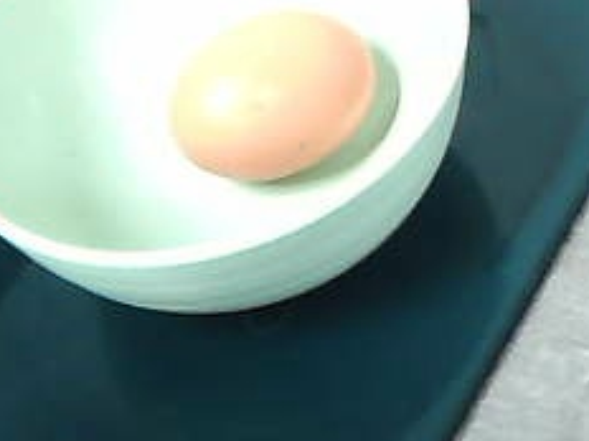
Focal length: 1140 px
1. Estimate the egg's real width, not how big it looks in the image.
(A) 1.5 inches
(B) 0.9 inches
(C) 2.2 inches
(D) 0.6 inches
(C)
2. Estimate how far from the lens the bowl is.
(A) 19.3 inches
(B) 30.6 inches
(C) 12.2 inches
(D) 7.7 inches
(C)
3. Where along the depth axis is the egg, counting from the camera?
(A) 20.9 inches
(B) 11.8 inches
(B)
